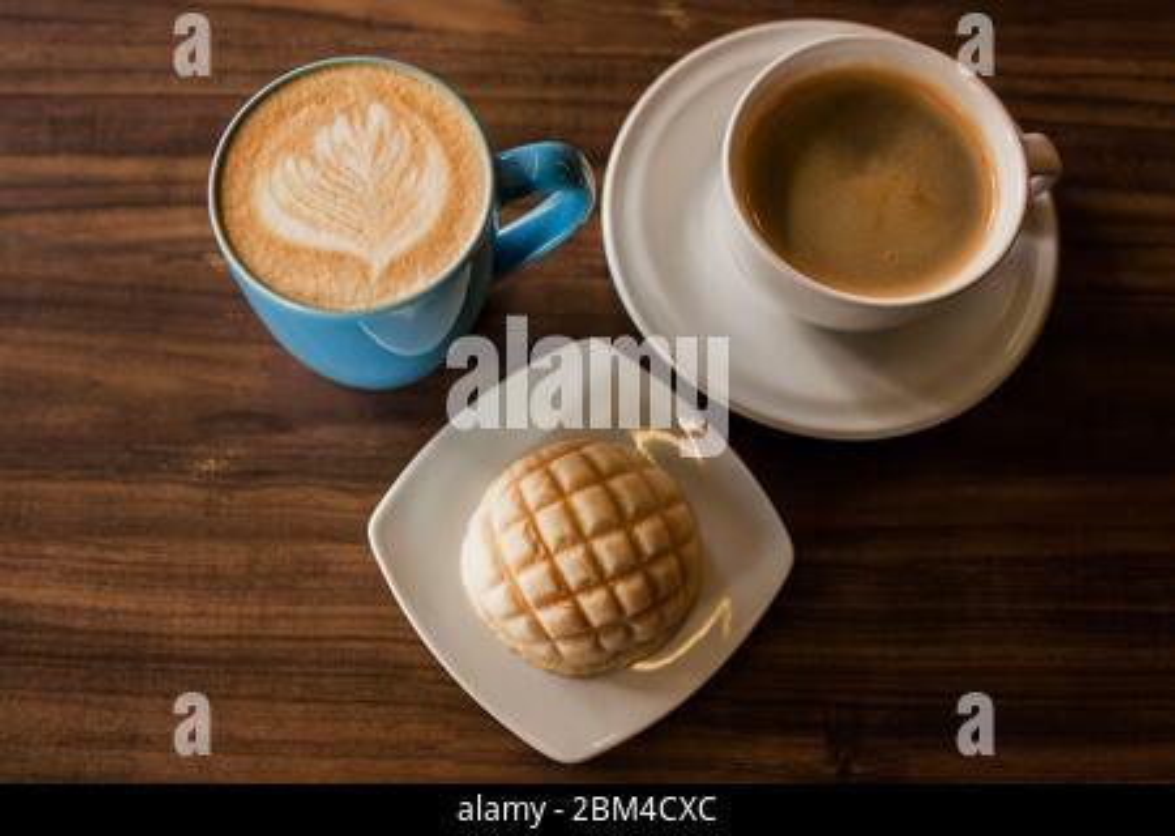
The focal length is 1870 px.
The blue ceramic mug at (447, 293): less than 100 centimeters from camera?
A. No
B. Yes
B.

How far apart are the cappuccino in blue mug at (379, 215) and the white coffee cup at (954, 84) in real space, point to point?
A. 20 centimeters
B. 10 centimeters
A.

distance from the concha sweet bread at (583, 557) to the white round saucer at (755, 320)?
A. 10 centimeters
B. 6 centimeters
A.

Guess how far pixel (317, 570) is from the lens.
A. 214 centimeters
B. 65 centimeters
C. 388 centimeters
D. 118 centimeters
B.

What's the distance to pixel (881, 529) from the camera position?
A. 66 centimeters
B. 94 centimeters
A.

How far into the scene is the concha sweet bread, counting from the camera?
A. 32 centimeters
B. 62 centimeters
B.

